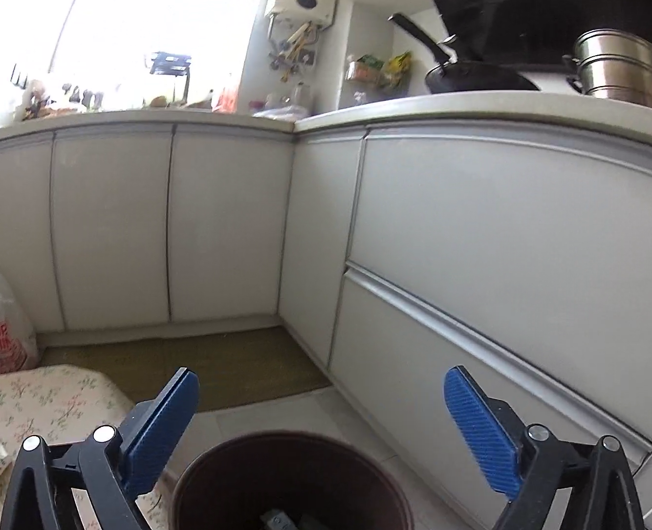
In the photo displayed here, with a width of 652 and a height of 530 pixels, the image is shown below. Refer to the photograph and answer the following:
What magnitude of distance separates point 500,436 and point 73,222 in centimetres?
102.6

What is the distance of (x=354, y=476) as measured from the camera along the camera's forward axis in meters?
0.318

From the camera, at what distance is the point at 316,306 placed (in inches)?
34.24

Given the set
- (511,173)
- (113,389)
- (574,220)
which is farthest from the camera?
(113,389)

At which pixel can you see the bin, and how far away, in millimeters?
(294,511), 366 millimeters

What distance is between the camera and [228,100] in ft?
4.290

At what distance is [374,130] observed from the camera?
622 millimetres

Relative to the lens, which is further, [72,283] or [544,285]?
[72,283]

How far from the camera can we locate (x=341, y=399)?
0.826m

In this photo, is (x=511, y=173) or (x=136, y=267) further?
(x=136, y=267)

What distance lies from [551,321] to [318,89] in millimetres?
1497

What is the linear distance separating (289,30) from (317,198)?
1.135 meters

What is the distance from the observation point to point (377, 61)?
1.125 metres

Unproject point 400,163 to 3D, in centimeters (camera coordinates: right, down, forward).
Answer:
(14.6, -20.1, 56.0)

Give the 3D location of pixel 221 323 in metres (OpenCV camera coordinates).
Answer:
(-0.381, 0.209, 1.041)

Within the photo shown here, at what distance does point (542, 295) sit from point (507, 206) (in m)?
0.134

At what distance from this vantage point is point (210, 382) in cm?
79.9

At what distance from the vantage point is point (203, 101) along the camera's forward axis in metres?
1.037
